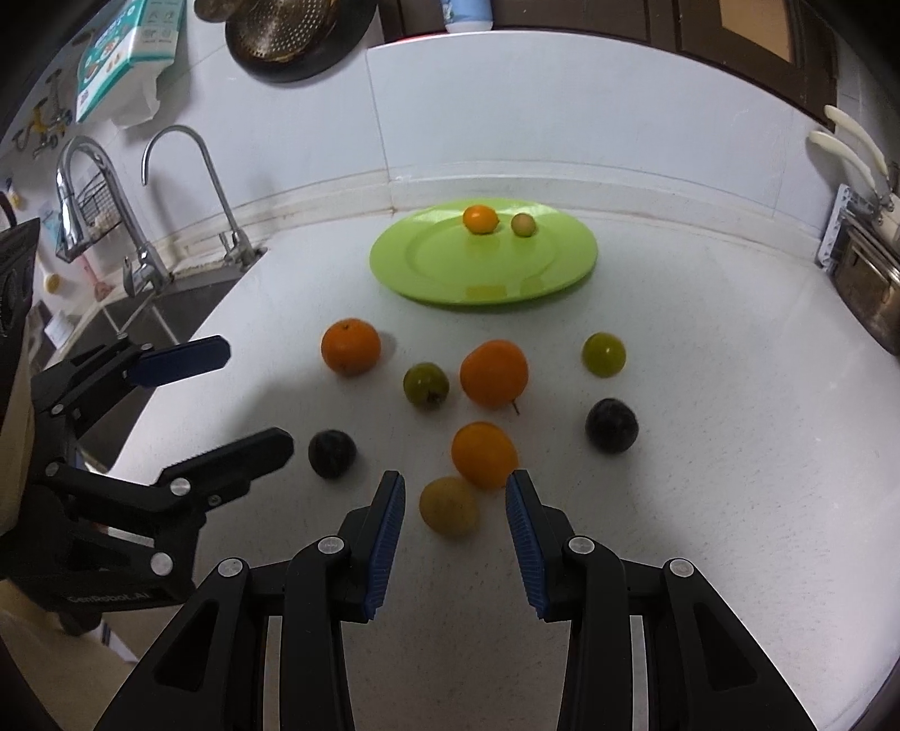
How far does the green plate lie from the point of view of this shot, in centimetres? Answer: 32.7
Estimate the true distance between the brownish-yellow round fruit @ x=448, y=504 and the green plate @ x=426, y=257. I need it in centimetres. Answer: 25.4
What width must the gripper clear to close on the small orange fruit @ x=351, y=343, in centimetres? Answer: 4.1
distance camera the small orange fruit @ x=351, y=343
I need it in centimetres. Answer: 21.9
